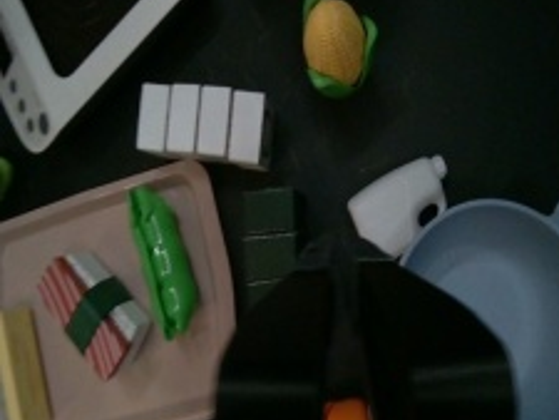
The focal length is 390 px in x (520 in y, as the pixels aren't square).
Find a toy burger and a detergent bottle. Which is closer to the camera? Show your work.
Toy burger: at (336, 38), depth ≈ 22.4 cm
Detergent bottle: at (393, 202), depth ≈ 26.0 cm
Comparison: 22.4 < 26.0
Closer to the camera: toy burger
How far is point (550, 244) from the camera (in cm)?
22.8
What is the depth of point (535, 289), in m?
0.25
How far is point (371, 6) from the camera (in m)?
0.29
